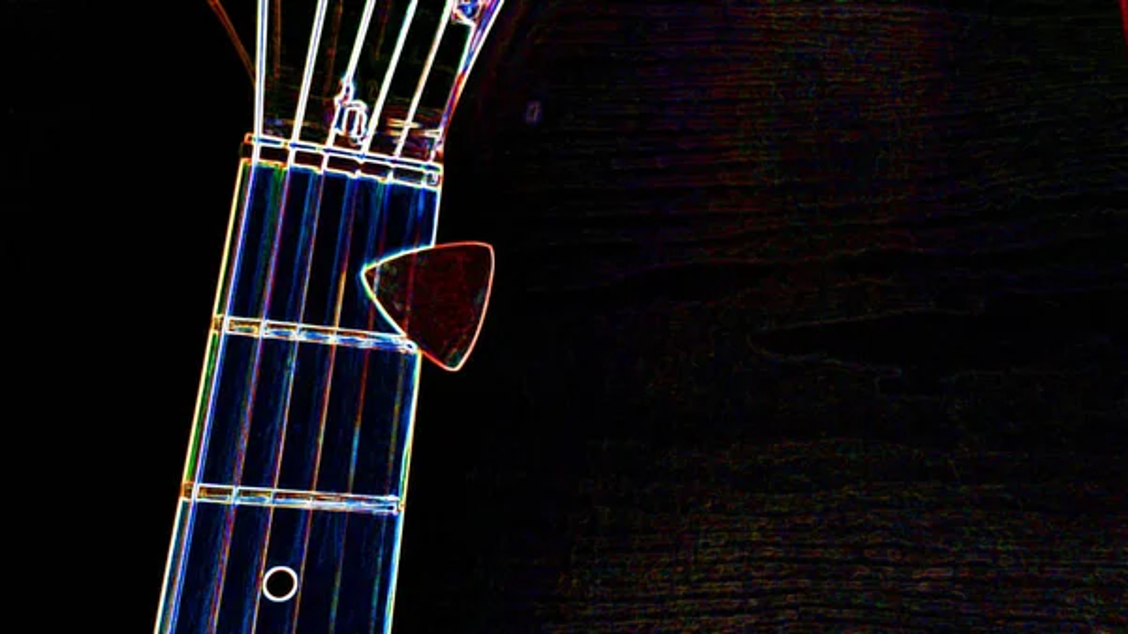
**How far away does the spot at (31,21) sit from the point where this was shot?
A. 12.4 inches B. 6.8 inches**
A.

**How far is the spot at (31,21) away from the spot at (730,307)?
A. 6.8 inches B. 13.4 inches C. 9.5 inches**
A.

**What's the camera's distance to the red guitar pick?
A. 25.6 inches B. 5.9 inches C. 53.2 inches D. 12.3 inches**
D.

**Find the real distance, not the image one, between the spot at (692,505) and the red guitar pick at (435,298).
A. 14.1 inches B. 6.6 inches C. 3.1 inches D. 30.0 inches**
C.

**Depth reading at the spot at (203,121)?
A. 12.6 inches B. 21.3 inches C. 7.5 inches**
A.

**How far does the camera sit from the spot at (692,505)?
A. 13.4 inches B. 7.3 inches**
A.

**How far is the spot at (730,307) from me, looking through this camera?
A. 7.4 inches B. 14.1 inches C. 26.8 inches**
B.

